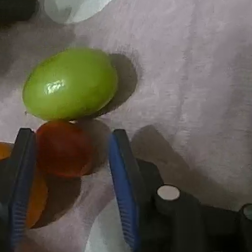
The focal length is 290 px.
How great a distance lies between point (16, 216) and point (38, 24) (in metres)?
0.158

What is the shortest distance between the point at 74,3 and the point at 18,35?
0.049 m

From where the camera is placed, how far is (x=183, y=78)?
0.456 ft

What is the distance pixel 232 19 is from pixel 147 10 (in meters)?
0.057

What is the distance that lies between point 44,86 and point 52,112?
1.3cm

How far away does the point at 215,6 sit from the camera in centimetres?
13.6

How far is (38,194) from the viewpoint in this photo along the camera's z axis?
5.04 inches

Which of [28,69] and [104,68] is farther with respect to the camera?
[28,69]

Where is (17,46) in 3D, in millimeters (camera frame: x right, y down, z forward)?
(-78, -57, 194)

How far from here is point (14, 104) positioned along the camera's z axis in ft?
0.579

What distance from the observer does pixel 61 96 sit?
13.2 centimetres

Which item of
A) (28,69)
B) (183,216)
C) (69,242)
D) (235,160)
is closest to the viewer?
(183,216)

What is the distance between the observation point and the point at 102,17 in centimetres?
17.7

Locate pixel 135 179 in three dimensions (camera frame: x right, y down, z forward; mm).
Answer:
(3, 18, 94)

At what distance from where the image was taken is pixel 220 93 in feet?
0.393

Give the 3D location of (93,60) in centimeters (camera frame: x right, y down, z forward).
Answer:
(-1.5, -3.1, 13.5)

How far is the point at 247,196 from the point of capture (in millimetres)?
98

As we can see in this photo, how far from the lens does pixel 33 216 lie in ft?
0.418

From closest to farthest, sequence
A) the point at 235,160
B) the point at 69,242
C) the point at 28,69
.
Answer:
the point at 235,160
the point at 69,242
the point at 28,69

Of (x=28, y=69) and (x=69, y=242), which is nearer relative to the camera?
(x=69, y=242)
